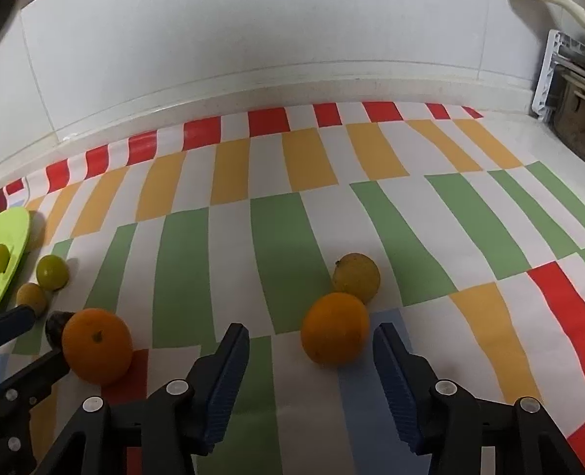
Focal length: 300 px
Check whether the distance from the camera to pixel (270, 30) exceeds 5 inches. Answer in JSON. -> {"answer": true}
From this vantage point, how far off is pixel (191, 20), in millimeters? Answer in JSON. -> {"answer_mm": 246}
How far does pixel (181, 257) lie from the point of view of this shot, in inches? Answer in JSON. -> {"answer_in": 7.6}
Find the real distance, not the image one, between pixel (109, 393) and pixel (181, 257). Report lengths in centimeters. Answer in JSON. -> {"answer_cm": 10.0}
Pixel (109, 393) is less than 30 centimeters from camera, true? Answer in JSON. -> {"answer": true}
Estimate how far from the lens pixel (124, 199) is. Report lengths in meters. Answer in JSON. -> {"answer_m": 0.251}
